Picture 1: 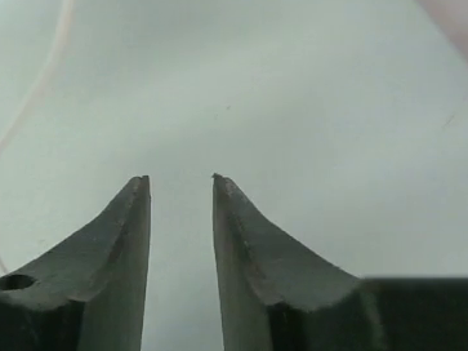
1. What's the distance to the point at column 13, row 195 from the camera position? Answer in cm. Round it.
37
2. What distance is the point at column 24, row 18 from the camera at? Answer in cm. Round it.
43
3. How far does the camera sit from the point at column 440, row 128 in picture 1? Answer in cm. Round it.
46
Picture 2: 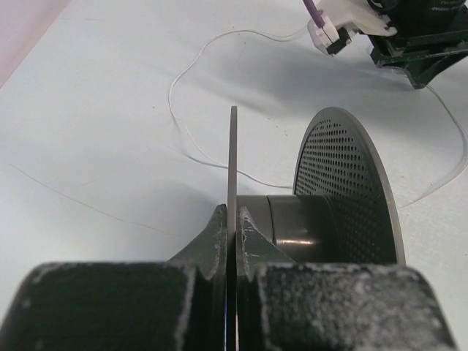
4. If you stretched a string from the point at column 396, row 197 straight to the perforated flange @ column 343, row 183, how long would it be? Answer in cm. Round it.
21
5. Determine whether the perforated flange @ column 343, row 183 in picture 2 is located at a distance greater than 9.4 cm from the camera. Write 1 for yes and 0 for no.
1
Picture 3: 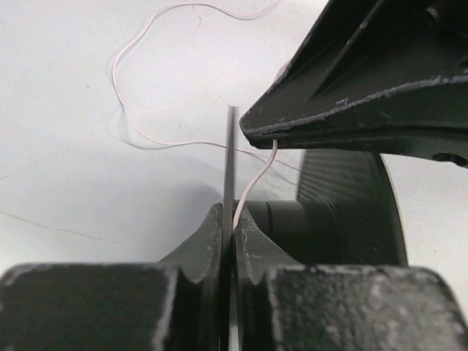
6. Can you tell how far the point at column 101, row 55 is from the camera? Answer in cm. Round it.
35
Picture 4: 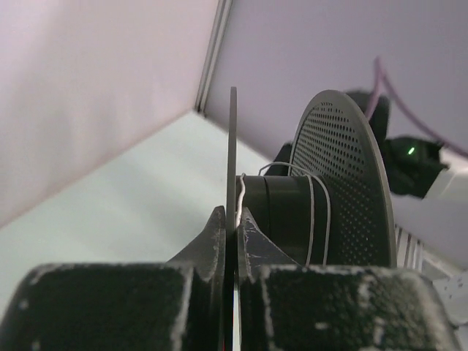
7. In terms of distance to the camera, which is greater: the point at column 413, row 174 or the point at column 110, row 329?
point at column 413, row 174
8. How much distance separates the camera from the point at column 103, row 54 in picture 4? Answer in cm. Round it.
52
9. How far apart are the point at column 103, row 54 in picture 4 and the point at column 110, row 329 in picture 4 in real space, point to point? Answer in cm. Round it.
60
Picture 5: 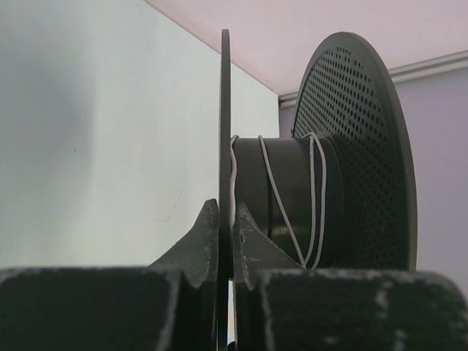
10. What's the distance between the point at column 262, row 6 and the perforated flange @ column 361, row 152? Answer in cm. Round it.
42
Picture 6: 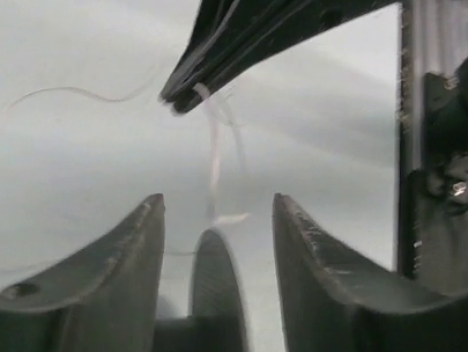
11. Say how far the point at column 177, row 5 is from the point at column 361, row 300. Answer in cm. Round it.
60
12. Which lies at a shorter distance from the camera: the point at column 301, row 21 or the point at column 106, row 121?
point at column 301, row 21
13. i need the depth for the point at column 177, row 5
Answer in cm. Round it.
60
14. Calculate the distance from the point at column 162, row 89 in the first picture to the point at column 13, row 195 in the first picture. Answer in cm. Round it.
15
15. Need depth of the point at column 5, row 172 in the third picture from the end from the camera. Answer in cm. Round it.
49
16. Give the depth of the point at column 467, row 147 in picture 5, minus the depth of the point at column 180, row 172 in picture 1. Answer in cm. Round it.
26
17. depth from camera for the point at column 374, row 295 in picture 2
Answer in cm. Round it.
3
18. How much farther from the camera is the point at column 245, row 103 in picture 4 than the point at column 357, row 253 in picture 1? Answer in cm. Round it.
49
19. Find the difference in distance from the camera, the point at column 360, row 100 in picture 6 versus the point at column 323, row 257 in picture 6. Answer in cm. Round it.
50
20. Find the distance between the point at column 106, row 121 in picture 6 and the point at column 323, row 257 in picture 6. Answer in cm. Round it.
44
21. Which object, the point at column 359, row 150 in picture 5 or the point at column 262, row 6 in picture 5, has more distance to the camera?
point at column 262, row 6 in picture 5
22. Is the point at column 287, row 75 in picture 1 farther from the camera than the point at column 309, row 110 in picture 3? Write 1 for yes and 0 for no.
1
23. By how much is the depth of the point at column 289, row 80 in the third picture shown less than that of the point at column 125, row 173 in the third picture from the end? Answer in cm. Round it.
58
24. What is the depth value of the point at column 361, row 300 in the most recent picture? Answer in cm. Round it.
7
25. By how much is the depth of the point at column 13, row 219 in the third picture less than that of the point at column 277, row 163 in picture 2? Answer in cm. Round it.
7
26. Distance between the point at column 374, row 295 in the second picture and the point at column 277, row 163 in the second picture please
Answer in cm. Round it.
32
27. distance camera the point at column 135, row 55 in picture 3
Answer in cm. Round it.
35
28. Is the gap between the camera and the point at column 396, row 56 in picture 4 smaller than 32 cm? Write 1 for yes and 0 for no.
0
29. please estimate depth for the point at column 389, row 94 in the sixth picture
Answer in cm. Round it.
61
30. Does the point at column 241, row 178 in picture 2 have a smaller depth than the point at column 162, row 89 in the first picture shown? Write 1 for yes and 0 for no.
1
